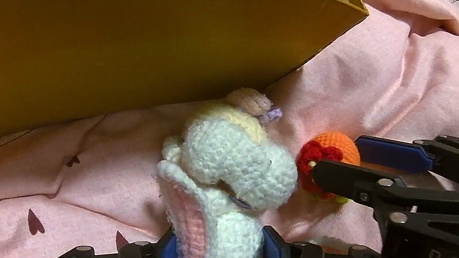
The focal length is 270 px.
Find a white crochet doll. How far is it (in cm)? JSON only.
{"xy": [220, 174], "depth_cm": 12.3}
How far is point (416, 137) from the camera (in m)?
0.144
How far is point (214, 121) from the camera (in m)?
0.129
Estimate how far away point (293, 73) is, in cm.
17.2
